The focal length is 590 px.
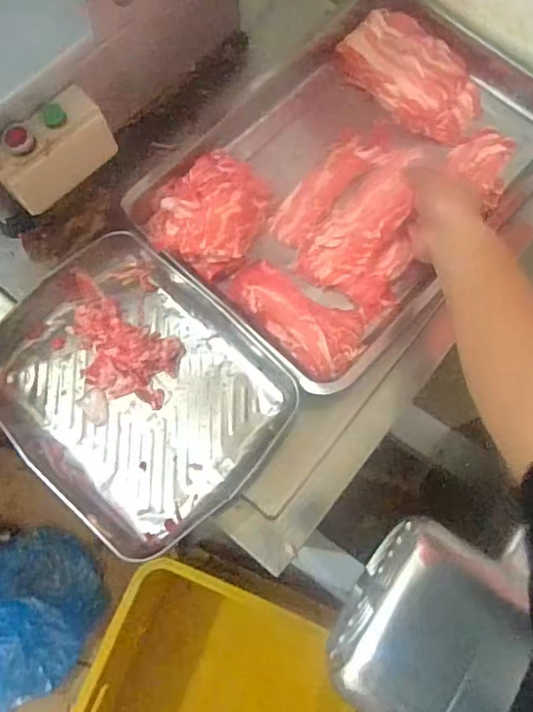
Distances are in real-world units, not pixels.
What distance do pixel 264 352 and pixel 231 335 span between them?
5.2 cm

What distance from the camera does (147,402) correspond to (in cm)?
66.1

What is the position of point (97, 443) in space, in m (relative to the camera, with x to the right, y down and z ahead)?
(-0.182, 0.091, 0.649)

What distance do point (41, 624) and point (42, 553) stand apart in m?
0.140

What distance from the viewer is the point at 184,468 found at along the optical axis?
638 mm

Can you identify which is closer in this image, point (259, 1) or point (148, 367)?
point (148, 367)

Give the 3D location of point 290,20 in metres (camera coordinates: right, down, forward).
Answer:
(0.035, -0.487, 0.818)

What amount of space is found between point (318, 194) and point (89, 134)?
0.894 feet

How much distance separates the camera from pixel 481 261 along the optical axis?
508 mm

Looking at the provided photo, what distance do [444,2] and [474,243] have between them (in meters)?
0.417

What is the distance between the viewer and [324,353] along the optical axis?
63.0cm

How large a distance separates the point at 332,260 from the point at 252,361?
0.483 ft

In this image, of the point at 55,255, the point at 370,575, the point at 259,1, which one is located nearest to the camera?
the point at 370,575

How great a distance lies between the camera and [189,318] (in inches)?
27.15

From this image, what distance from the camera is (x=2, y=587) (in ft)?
4.314

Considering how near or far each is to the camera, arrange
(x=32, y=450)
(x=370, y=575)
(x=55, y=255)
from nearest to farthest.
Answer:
(x=370, y=575), (x=32, y=450), (x=55, y=255)

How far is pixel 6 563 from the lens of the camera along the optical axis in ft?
4.378

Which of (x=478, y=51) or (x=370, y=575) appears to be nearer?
(x=370, y=575)

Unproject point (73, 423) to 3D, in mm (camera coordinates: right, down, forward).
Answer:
(-209, 70, 654)

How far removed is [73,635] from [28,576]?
16.1 cm

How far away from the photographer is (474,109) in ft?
2.363

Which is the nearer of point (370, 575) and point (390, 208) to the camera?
point (370, 575)

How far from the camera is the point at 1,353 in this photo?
66.8 centimetres
